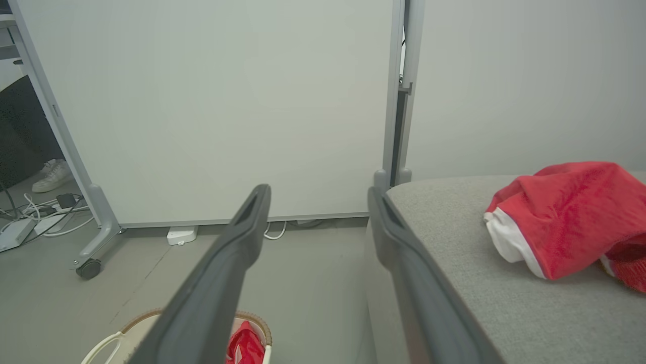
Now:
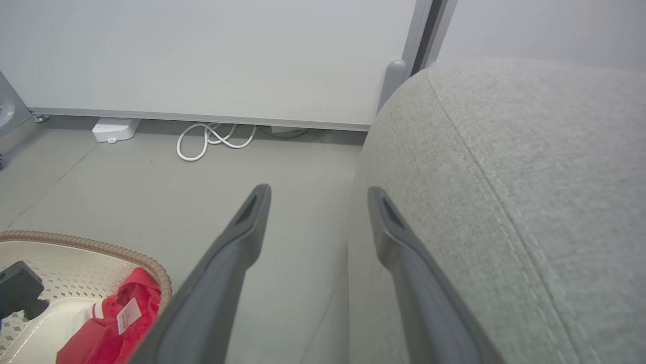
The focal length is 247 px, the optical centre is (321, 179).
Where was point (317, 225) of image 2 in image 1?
[342, 291]
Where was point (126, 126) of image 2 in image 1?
[192, 231]
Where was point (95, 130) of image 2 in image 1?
[169, 236]
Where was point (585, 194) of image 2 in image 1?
[437, 247]
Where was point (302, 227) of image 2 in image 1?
[331, 294]
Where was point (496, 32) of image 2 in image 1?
[439, 145]
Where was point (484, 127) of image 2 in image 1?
[410, 224]
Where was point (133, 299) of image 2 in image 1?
[238, 345]
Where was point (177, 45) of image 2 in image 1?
[237, 176]
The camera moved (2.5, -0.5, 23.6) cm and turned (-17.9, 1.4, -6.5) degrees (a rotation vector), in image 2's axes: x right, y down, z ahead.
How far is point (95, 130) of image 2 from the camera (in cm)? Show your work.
Same point in image 1: (169, 236)
Lens distortion: too large to triangulate
Depth by eye ~ 62.9 cm
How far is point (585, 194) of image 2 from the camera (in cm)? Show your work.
Same point in image 1: (437, 247)
Lens distortion: too large to triangulate
Depth by eye ~ 9.8 cm
